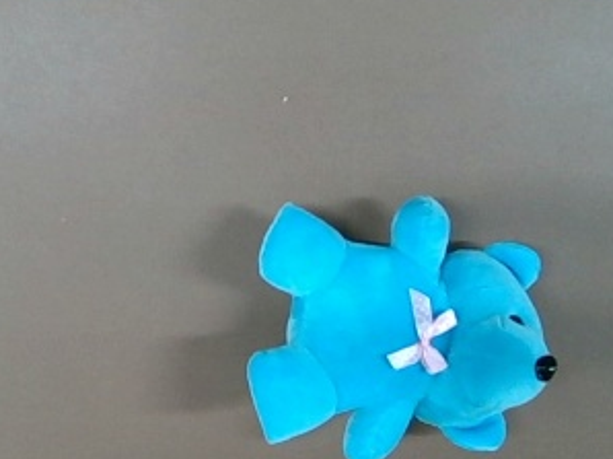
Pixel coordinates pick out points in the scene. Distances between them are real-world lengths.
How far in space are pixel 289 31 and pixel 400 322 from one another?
20.1 cm

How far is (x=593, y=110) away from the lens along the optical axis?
55.3 centimetres

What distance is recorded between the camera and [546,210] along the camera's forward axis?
59.3 cm

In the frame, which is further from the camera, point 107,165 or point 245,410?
point 245,410

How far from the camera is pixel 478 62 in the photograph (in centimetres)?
54.4

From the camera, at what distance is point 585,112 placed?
553mm

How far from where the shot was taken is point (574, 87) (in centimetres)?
55.1

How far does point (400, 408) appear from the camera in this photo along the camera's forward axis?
1.743ft

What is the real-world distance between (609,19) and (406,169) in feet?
0.518

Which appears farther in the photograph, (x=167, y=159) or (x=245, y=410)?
(x=245, y=410)

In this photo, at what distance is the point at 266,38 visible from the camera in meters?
0.527

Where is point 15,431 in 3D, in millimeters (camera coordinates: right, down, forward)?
(-208, 145, 546)

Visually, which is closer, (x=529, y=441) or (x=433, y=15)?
(x=433, y=15)

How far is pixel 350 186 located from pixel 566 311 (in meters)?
0.176

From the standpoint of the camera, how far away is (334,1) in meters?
0.530

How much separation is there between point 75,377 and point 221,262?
135 millimetres

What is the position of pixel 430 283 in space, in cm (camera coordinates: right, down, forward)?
(7.8, 3.5, 53.5)

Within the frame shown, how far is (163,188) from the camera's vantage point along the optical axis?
542 millimetres

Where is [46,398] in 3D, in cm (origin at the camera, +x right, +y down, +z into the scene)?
(-18.5, 12.0, 54.5)

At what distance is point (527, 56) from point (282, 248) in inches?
7.94

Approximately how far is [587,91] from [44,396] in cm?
42.0
